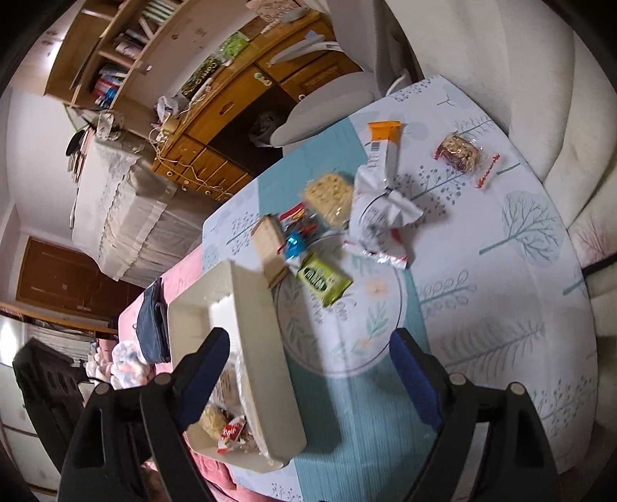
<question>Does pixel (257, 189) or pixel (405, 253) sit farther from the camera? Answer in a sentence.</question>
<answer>Pixel (257, 189) is the farther one.</answer>
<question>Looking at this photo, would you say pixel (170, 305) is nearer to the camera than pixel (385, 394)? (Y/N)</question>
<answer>N.</answer>
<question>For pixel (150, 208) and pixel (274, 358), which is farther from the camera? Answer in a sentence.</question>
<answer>Pixel (150, 208) is more distant.</answer>
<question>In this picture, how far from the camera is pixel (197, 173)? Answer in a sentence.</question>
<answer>It's about 117.7 cm away.</answer>
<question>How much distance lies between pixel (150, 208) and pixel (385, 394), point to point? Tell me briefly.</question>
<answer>~153.7 cm</answer>
